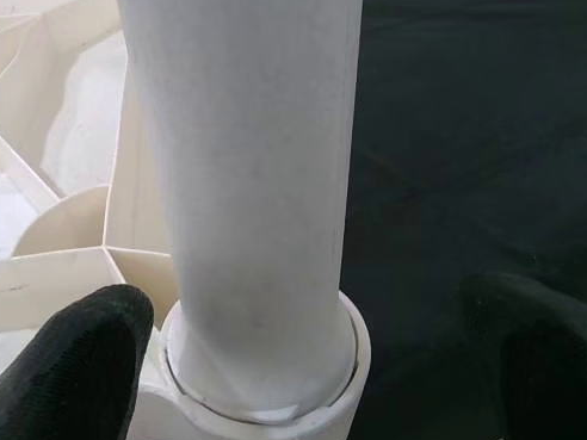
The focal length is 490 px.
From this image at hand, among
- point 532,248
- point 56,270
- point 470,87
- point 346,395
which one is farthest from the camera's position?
point 470,87

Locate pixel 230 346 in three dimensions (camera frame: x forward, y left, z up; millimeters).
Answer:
(96, 13, -26)

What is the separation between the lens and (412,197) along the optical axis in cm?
27.2

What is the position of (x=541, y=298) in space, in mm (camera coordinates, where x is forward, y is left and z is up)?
(82, -41, -13)

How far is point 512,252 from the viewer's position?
0.236m

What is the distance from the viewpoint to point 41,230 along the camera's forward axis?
0.176 metres

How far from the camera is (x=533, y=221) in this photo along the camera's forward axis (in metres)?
0.255

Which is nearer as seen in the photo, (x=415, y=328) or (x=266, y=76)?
(x=266, y=76)

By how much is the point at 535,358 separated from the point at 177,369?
0.073 metres

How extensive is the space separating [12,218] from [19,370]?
20.6cm

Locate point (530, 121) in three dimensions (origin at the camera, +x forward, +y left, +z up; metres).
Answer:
(0.344, -0.162, 0.067)

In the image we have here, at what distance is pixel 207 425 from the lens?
0.341 feet

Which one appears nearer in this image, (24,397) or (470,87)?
(24,397)

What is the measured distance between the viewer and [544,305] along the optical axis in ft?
0.262

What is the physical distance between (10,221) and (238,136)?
21.7 cm

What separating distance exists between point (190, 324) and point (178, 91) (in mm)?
52

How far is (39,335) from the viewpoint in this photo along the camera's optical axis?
2.87 inches

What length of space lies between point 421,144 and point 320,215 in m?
0.250

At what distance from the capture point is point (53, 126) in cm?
29.8

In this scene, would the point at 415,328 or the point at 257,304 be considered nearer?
the point at 257,304

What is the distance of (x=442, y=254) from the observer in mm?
232

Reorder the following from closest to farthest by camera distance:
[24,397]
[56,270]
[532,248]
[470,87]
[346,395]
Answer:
[24,397] < [346,395] < [56,270] < [532,248] < [470,87]

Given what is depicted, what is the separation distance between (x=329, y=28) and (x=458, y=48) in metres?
0.423
